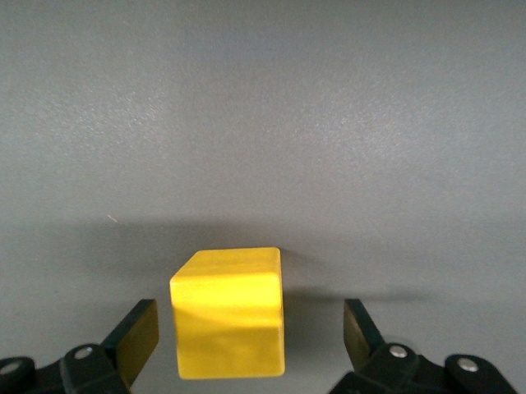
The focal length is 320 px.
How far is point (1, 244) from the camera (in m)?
0.189
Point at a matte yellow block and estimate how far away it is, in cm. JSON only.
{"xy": [227, 295], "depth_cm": 13.1}
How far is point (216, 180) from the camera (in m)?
0.183
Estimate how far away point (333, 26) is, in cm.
17.5
